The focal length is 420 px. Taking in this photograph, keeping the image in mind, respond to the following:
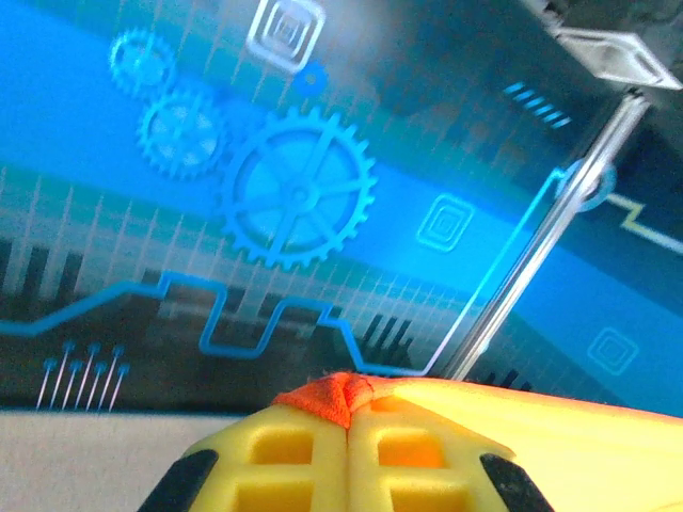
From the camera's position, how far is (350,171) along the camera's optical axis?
2.367ft

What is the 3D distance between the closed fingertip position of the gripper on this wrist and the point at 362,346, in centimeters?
86.7

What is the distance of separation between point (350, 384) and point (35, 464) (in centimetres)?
74.7

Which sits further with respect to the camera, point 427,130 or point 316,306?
point 316,306

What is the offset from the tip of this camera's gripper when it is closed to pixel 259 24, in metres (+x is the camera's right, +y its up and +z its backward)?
(-0.112, 0.348, -0.466)

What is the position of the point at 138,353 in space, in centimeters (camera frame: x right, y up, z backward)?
(-35.7, -17.2, -72.5)

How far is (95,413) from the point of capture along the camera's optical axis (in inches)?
28.75

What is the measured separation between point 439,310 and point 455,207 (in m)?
0.267

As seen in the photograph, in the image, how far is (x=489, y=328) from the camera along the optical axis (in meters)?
1.039

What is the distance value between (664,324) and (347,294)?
0.587 metres

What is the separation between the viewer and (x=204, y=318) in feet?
2.448

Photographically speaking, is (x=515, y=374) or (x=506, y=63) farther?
(x=515, y=374)

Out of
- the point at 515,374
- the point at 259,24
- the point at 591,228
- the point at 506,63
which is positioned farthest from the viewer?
the point at 515,374

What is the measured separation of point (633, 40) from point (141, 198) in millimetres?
3892

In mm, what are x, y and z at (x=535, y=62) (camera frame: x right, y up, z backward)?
(355, 354, -754)

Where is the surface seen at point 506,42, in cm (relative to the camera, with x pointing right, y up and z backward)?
(28.6, 37.0, -71.4)

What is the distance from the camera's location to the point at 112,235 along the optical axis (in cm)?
61.6

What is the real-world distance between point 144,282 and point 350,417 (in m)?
0.677

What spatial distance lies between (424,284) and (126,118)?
65.1cm

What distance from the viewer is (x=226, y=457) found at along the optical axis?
2.43 inches

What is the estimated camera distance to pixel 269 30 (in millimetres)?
567

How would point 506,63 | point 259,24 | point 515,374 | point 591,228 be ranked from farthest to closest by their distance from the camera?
point 515,374
point 591,228
point 506,63
point 259,24

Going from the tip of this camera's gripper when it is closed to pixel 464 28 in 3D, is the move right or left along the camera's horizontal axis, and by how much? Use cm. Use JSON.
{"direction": "right", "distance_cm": 20.0}

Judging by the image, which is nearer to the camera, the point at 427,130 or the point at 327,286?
the point at 427,130

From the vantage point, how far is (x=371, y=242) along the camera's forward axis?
32.06 inches

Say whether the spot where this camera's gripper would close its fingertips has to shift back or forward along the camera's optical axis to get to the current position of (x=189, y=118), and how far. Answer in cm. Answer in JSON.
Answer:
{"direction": "forward", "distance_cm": 48.9}

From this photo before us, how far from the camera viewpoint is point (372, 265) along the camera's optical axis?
842 mm
